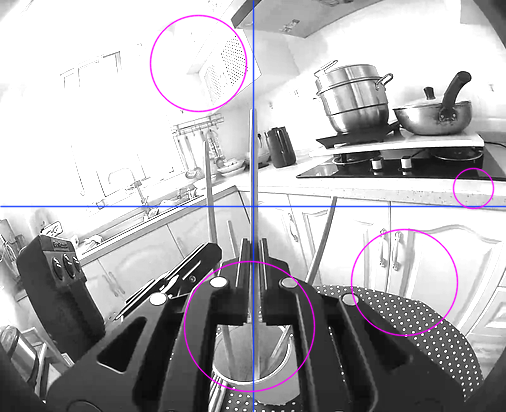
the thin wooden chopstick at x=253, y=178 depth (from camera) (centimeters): 13.2
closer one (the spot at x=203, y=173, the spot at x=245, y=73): spot at x=245, y=73
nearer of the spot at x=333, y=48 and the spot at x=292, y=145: spot at x=333, y=48
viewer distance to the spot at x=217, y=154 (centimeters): 159.4
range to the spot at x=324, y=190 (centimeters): 57.8
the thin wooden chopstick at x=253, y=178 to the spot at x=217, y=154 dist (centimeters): 152.9
